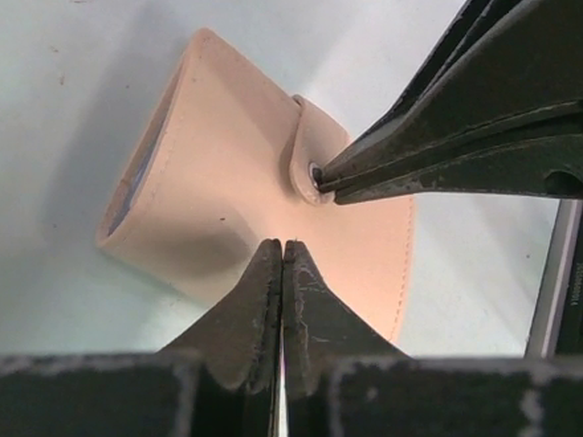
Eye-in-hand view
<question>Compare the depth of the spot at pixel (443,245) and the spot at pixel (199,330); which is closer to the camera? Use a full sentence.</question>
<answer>Depth-wise, of the spot at pixel (443,245) and the spot at pixel (199,330), the nearer is the spot at pixel (199,330).</answer>
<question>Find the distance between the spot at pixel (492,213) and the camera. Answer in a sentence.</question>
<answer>The distance from the camera to the spot at pixel (492,213) comes out to 30.0 centimetres.</answer>
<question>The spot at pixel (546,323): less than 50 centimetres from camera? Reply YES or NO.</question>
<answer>YES.</answer>
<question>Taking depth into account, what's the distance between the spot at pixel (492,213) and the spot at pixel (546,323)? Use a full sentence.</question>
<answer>The spot at pixel (546,323) lies at a distance from the spot at pixel (492,213) of about 6.8 centimetres.</answer>
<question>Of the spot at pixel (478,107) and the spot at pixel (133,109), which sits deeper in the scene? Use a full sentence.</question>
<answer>In terms of distance to the camera, between the spot at pixel (478,107) and the spot at pixel (133,109) the larger belongs to the spot at pixel (133,109).</answer>
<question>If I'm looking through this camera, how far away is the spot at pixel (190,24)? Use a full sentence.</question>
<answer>The photo places the spot at pixel (190,24) at a depth of 18.8 centimetres.</answer>
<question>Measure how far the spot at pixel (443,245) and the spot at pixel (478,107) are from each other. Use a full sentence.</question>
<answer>In the real scene, the spot at pixel (443,245) and the spot at pixel (478,107) are separated by 15.4 centimetres, point to point.</answer>
